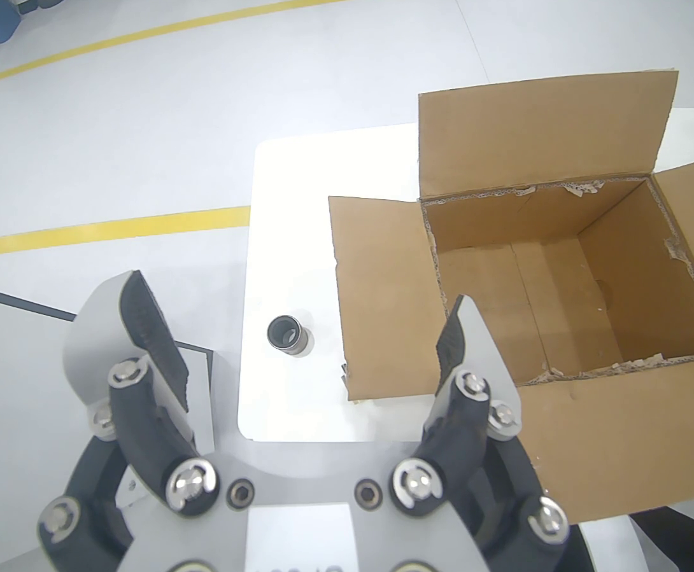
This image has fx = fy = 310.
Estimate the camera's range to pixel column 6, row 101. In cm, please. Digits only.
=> 158.5
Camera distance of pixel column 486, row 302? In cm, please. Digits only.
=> 51.4
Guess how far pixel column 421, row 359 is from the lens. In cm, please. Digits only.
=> 32.0
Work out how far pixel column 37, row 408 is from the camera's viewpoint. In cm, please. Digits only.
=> 38.7
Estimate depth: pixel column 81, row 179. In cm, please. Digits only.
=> 135.4
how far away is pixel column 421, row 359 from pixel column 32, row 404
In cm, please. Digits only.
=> 55.2
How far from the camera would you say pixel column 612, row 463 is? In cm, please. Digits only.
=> 27.1
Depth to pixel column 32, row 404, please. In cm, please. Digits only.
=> 38.1
